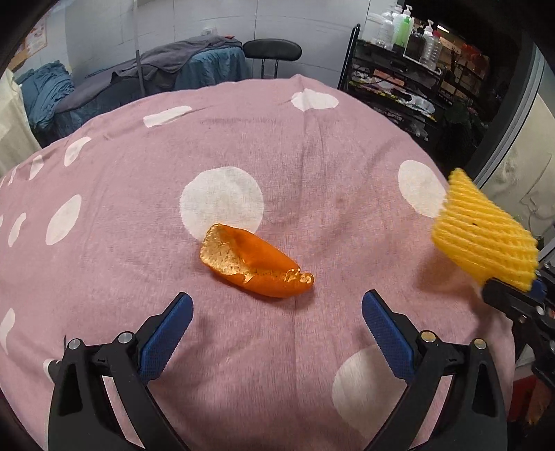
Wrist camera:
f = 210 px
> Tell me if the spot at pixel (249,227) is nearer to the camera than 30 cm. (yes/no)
Yes.
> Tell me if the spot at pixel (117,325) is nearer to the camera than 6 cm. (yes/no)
No.
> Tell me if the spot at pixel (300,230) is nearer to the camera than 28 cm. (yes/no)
Yes.
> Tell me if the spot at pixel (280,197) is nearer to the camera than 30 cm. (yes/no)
Yes.
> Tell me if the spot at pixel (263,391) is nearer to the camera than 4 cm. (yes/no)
No.
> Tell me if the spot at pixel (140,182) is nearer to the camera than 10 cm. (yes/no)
No.
